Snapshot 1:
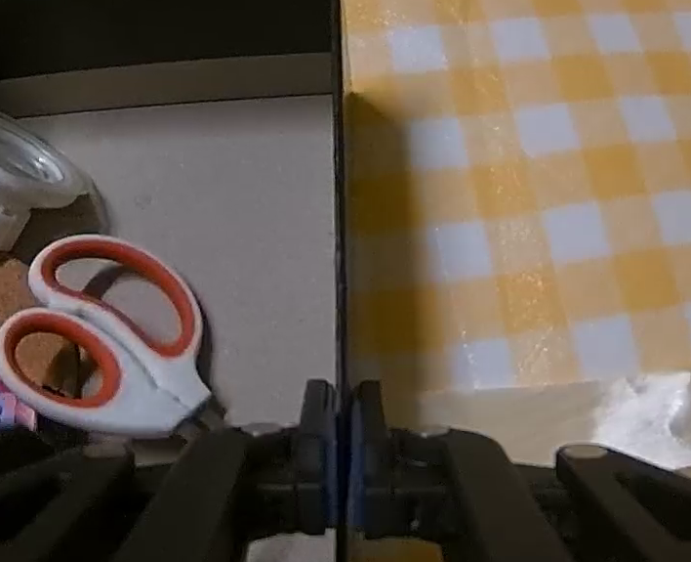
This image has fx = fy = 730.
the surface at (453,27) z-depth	9.9 inches
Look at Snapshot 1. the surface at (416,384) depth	8.4 inches
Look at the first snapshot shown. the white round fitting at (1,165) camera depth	7.8 inches
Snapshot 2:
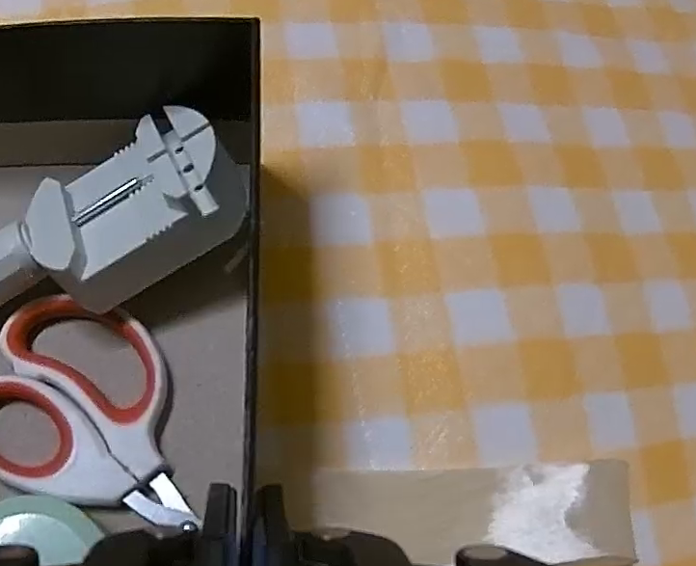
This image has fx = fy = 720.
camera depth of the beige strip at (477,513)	7.8 inches
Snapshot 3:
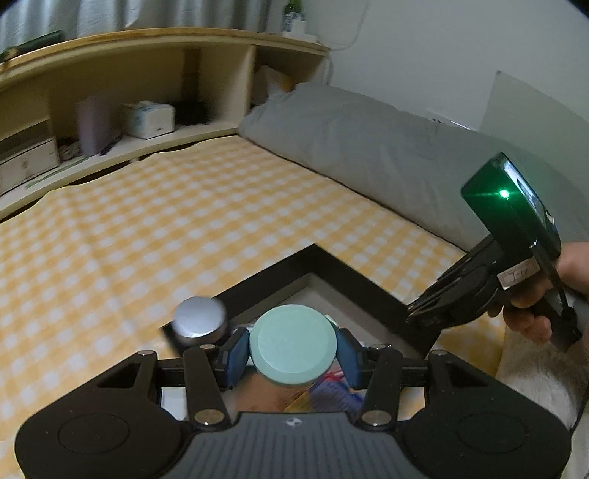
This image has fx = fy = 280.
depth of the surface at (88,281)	11.5 inches
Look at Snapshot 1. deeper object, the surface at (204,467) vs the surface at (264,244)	the surface at (264,244)
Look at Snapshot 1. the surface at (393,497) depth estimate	3.6 inches
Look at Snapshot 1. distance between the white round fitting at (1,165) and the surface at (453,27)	6.4 inches
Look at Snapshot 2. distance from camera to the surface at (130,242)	7.4 inches
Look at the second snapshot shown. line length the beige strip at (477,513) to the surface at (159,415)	3.8 inches
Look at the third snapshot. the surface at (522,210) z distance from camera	4.9 inches
